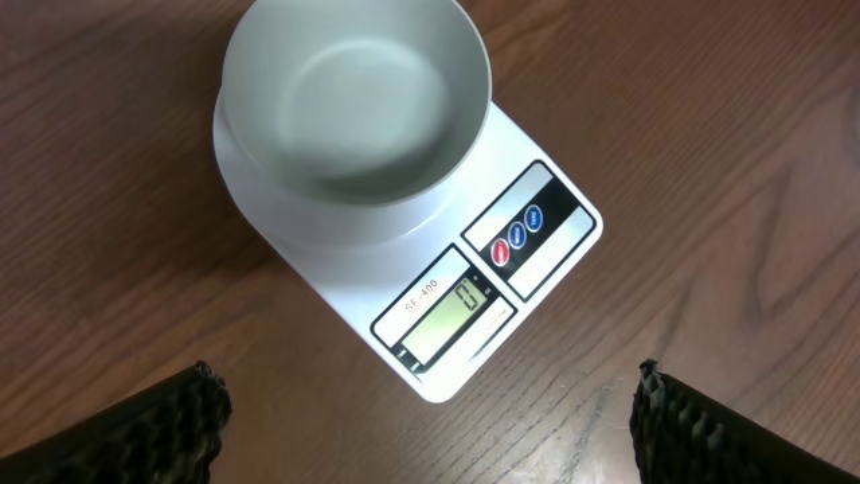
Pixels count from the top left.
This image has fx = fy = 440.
Q: Compute the distance along the gripper's forward axis from the finger tips to the scale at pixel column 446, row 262. (in cm)
A: Around 14.8 centimetres to go.
Q: My fingers vs the display: how far apart, left to right, in cm?
A: 1.8 centimetres right, approximately.
Q: Robot self-check: advance 10 centimetres in gripper direction; still short of the display? Write 1 for yes and 0 for no.
A: 1
